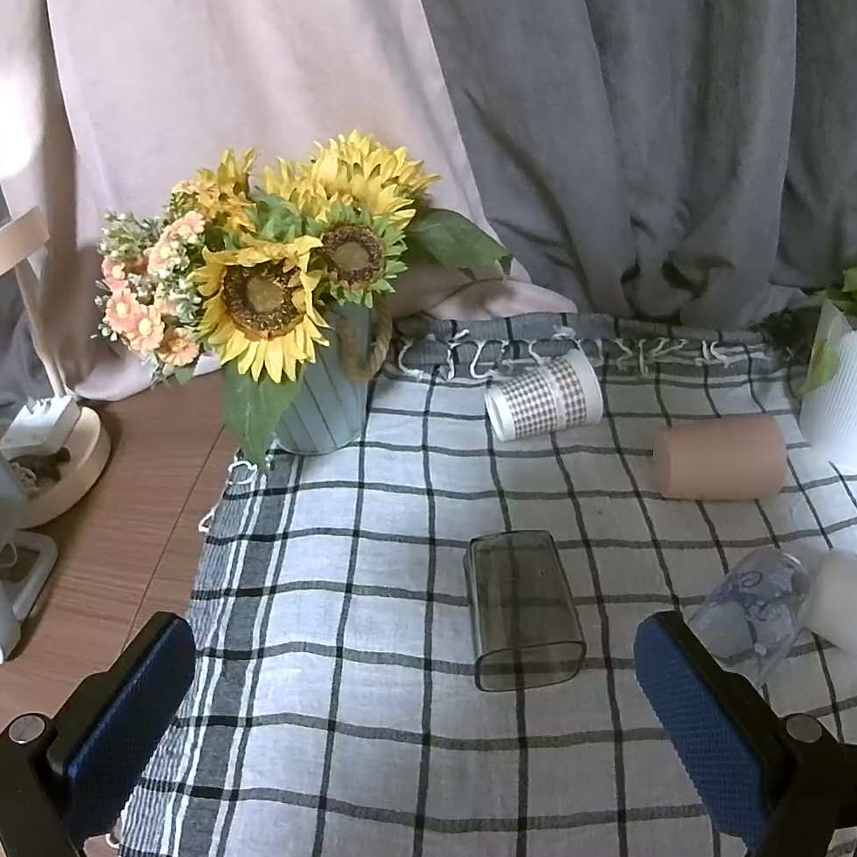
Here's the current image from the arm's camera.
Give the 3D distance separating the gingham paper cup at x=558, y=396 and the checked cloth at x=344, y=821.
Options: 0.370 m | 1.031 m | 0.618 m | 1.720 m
0.370 m

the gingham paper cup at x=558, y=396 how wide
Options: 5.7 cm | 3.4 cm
5.7 cm

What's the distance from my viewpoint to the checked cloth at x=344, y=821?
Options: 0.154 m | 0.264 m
0.264 m

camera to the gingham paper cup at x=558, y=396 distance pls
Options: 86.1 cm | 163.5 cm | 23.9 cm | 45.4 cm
45.4 cm

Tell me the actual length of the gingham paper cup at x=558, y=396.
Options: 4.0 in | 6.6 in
4.0 in

